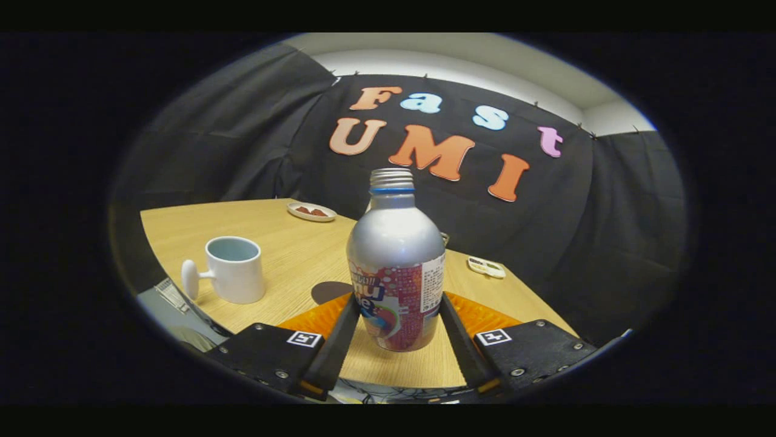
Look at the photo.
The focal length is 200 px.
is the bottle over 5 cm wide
Yes
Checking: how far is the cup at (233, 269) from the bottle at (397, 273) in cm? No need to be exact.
19
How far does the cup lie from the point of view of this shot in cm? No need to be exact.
16
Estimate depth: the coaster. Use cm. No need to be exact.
31
